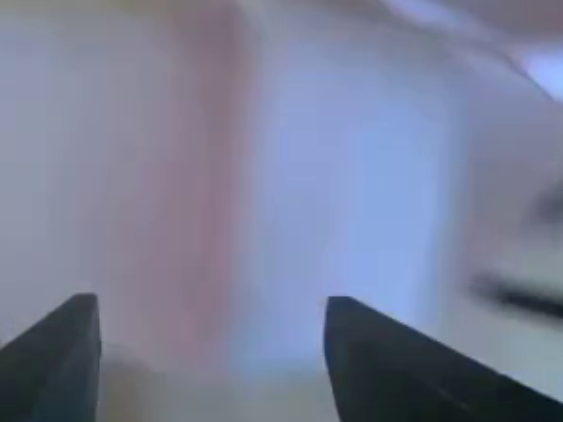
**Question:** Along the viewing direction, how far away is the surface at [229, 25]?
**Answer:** 19 centimetres

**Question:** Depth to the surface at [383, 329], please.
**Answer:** 9 centimetres

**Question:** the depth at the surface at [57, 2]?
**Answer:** 17 centimetres

